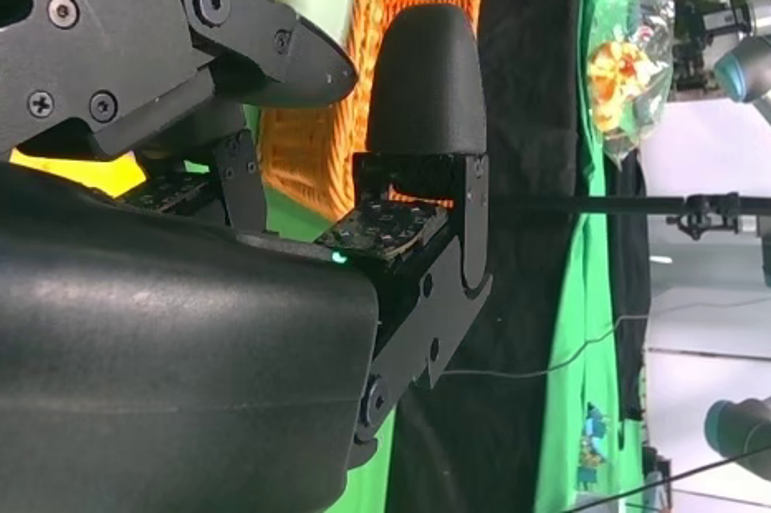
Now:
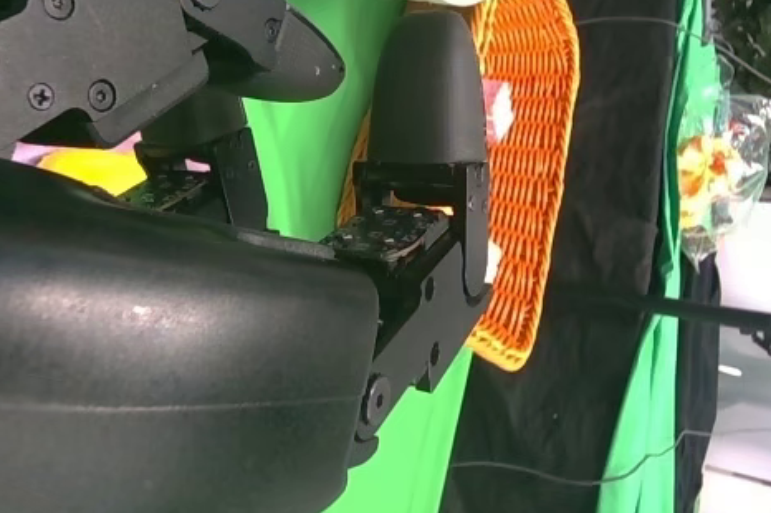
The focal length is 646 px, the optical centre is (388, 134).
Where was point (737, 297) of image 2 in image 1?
[657, 187]
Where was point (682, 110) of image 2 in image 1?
[591, 19]
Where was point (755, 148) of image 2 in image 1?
[659, 47]
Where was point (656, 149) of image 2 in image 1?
[569, 60]
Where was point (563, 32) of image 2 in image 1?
out of view
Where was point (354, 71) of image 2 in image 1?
hidden
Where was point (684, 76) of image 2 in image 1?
out of view
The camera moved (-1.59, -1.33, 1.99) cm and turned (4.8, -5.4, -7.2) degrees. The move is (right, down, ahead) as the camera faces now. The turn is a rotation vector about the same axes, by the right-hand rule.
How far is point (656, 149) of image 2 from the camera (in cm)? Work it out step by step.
In image 1: (569, 60)
Lens distortion: small
With the camera's turn undone = (569, 60) rotated by (-4.8, 5.4, 7.2) degrees = (640, 141)
Shift in x = 640 - 656 = -16 px
Pixels from centre = 640 - 388 = 252 px
Depth = (focal length · move right - pixels from centre · move ahead) / shift = (646 · (-1.59) - 252 · 1.99) / (-16) = (-1027.14 - 501.48) / (-16) = -1528.62 / (-16) = 95.5 cm
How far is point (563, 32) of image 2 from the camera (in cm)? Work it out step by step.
In image 1: out of view, so can't triangulate
Depth ≈ 53.9 cm
